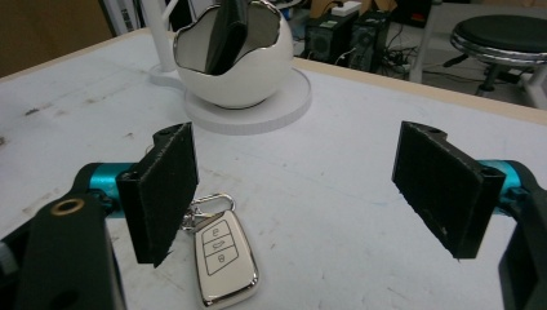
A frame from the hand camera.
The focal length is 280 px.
Question: closer to camera: pixel [374, 199] or pixel [525, 238]?
Answer: pixel [525, 238]

Question: The car key fob located at [222, 262] — depth? (in inches) Just the number.
Answer: 7.4

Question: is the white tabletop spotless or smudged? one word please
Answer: smudged

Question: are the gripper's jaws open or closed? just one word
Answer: open

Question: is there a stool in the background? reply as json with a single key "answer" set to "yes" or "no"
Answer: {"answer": "yes"}

